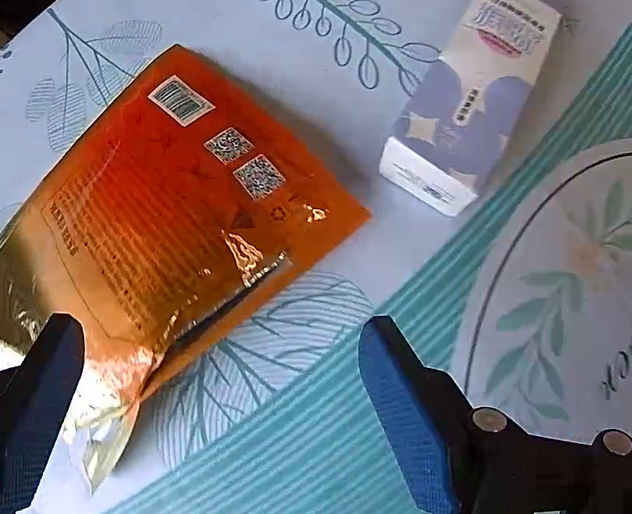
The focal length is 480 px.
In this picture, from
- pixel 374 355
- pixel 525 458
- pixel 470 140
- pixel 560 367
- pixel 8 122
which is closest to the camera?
pixel 525 458

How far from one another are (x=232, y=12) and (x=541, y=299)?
0.191m

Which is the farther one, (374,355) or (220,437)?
(220,437)

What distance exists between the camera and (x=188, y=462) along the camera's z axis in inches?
7.33

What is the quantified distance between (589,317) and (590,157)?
0.070 meters

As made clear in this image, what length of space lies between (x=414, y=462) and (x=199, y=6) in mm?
216

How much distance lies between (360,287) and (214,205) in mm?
65

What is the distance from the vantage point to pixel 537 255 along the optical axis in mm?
190

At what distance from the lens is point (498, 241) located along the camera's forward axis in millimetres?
191

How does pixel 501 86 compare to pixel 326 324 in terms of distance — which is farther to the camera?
pixel 326 324

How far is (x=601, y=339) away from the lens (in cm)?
18.4

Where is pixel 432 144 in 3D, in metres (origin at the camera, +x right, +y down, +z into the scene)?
(0.041, -0.038, 0.162)

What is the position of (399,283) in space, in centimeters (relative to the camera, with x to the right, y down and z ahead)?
(3.4, 1.1, 19.1)

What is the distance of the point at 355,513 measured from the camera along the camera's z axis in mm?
181

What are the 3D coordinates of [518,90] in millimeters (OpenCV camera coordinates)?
(78, -58, 161)

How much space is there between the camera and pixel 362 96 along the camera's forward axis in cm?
20.0

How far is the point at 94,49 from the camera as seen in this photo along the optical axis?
0.210m

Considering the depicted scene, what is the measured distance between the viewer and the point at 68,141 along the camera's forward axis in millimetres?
204

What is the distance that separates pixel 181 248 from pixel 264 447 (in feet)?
0.290

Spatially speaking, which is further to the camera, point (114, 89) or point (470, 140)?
point (114, 89)

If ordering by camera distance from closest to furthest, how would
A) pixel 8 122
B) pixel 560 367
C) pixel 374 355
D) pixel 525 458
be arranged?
1. pixel 525 458
2. pixel 374 355
3. pixel 560 367
4. pixel 8 122

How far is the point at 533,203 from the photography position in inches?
7.56

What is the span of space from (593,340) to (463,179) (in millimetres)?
99
